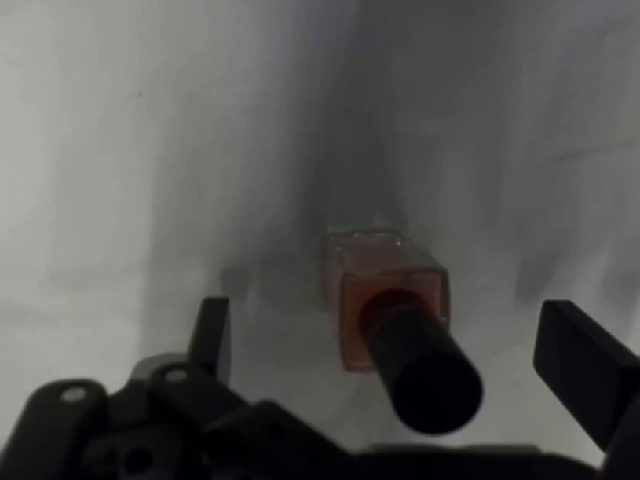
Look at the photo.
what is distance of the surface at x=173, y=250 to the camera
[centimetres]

18cm

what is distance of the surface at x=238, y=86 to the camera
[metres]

0.17m

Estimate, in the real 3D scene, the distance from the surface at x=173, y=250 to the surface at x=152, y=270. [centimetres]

1cm

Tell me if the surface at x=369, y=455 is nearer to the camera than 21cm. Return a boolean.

true

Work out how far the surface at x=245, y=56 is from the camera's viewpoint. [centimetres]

17cm

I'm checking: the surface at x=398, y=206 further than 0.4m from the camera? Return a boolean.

false

